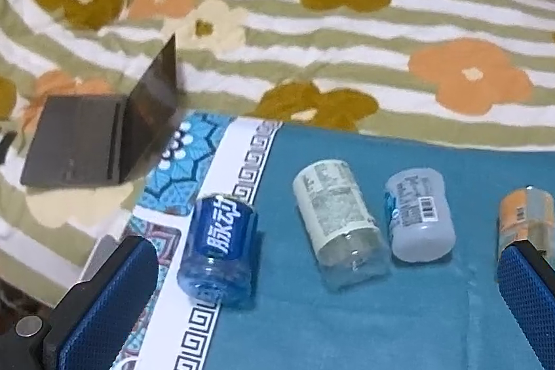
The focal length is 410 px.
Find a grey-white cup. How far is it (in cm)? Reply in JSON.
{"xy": [419, 217], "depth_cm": 34.3}
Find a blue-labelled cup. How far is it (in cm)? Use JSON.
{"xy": [220, 252], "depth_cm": 31.5}
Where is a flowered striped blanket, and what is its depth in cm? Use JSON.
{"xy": [333, 45], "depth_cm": 95.3}
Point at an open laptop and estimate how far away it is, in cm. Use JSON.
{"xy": [111, 134], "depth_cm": 76.5}
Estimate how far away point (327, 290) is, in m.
0.353
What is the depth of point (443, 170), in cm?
45.8
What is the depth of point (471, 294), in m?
0.345
